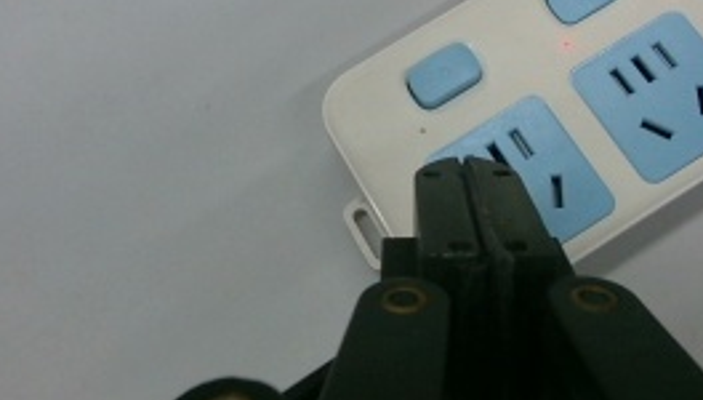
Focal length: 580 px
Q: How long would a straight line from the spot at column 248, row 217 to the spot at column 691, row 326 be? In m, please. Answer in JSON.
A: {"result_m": 0.128}
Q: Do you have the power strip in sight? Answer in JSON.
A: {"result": true}
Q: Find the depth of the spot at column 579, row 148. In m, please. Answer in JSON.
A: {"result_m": 0.133}
